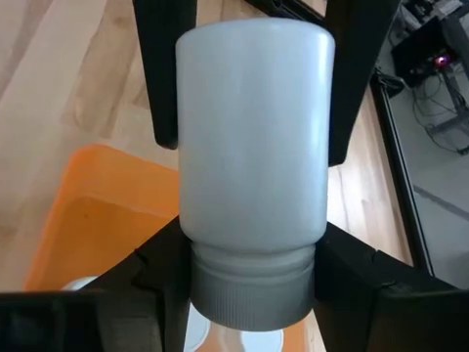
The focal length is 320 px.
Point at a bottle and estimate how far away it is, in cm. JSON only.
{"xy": [256, 63], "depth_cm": 6.8}
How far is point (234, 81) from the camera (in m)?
0.069
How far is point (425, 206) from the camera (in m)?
2.391
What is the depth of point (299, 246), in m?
0.078
